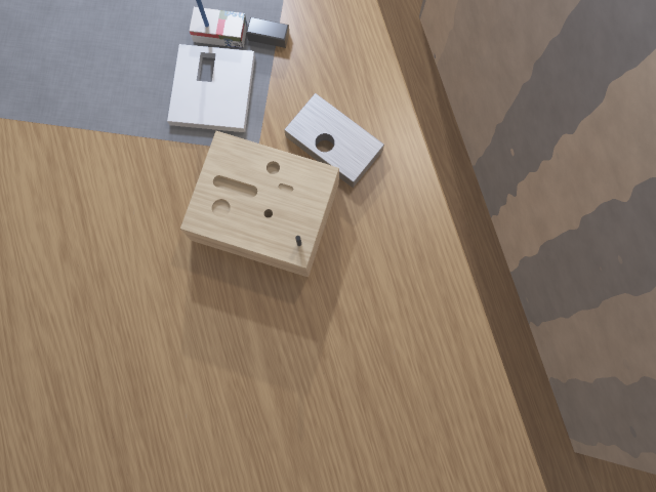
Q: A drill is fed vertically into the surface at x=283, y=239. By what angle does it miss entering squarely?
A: 0°
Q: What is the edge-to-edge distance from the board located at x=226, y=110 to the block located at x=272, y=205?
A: 1 inch
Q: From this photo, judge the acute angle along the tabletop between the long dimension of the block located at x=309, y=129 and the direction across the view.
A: 38°
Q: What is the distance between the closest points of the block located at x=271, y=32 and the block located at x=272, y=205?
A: 5 inches
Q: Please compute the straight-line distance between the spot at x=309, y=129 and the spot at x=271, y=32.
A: 5 inches
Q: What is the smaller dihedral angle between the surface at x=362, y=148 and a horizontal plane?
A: 0°
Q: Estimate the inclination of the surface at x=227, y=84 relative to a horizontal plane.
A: 0°
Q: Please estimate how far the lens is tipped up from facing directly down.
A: 11°
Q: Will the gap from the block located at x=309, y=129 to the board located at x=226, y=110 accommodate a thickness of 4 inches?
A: No
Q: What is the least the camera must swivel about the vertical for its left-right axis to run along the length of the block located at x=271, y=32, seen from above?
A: 12°
